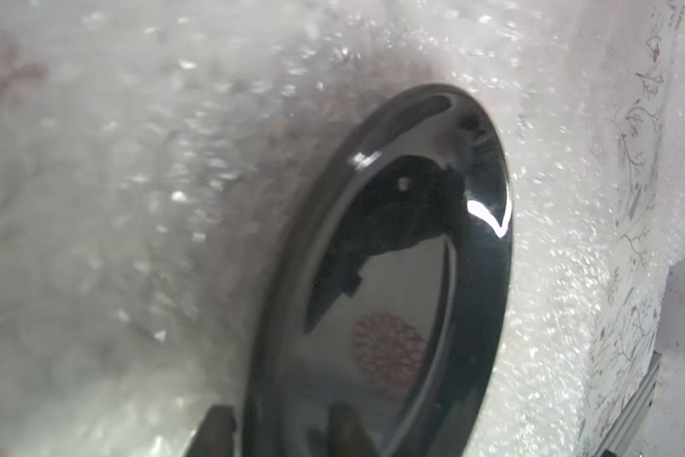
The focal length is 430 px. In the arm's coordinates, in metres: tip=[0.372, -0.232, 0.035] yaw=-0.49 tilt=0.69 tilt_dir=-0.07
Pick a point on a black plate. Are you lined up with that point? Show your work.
Black plate: at (379, 335)
Where the gripper would land if lowered vertically: (253, 376)
Error right in the image: about 0.049 m
Error up in the image: about -0.007 m (as if seen from straight overhead; perspective puts the point's pixel above the landing spot)
Image right, in the arm's axes = (cos(yaw), sin(yaw)) = (cos(-0.49), sin(-0.49)) = (0.882, -0.471)
Image up, in the arm's axes = (-sin(yaw), cos(yaw)) = (0.471, 0.882)
Move = error right * image right + error up * image up = 0.049 * (0.882, -0.471) + (-0.007) * (0.471, 0.882) = (0.040, -0.029) m
Goal = tip + move = (0.372, -0.232) + (0.040, -0.029) = (0.412, -0.261) m
Distance to move = sqrt(0.040^2 + (-0.029)^2) = 0.049 m
Lined up (within 0.02 m)? 0.049 >= 0.02, so no
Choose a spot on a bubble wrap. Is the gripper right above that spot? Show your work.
Bubble wrap: at (64, 25)
Where the gripper would land if lowered vertically: (253, 376)
Error right in the image: about -0.036 m
Error up in the image: about 0.080 m
Image right, in the arm's axes = (cos(yaw), sin(yaw)) = (cos(-0.49), sin(-0.49)) = (0.882, -0.471)
Image up, in the arm's axes = (-sin(yaw), cos(yaw)) = (0.471, 0.882)
Move = error right * image right + error up * image up = -0.036 * (0.882, -0.471) + 0.080 * (0.471, 0.882) = (0.006, 0.088) m
Goal = tip + move = (0.372, -0.232) + (0.006, 0.088) = (0.378, -0.144) m
Distance to move = sqrt(0.006^2 + 0.088^2) = 0.088 m
Lined up (within 0.02 m)? 0.088 >= 0.02, so no
